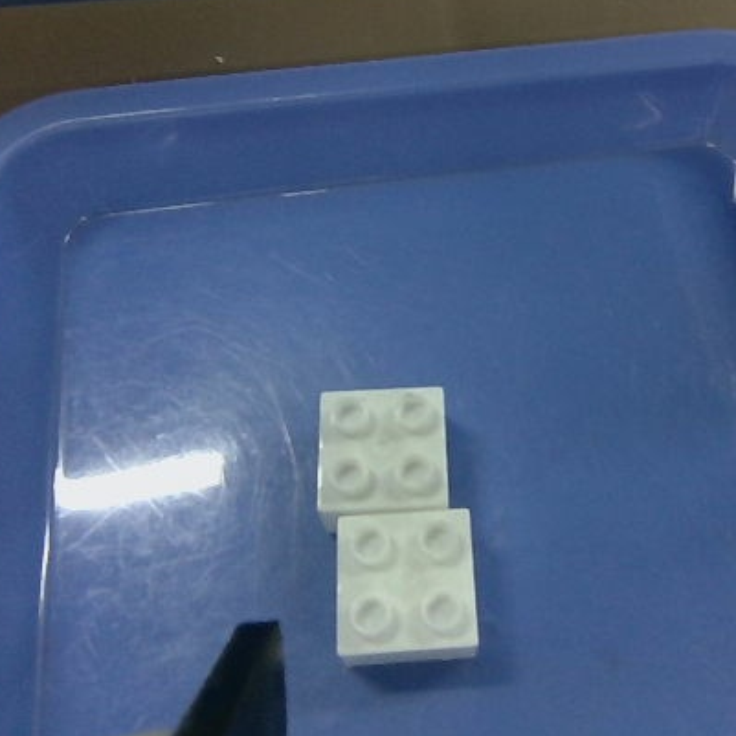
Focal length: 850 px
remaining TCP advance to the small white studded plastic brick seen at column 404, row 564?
4.1 cm.
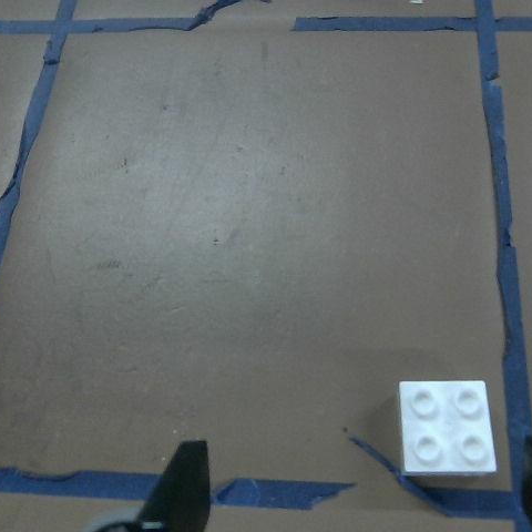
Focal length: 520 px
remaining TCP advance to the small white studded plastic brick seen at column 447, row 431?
2.3 cm.
